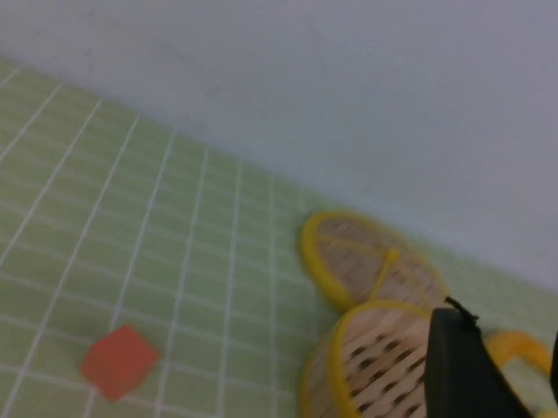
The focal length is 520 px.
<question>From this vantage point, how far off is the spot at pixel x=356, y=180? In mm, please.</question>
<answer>Roughly 801 millimetres.</answer>
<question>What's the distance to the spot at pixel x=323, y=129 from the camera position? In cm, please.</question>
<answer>Roughly 74.9 centimetres.</answer>
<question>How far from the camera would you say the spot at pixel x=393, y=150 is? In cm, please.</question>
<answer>Roughly 76.8 centimetres.</answer>
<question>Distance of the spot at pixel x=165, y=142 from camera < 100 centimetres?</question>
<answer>Yes.</answer>
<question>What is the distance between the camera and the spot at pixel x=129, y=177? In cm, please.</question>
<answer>Roughly 60.1 centimetres.</answer>
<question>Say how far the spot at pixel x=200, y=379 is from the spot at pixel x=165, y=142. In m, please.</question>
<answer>Roughly 0.351 metres.</answer>
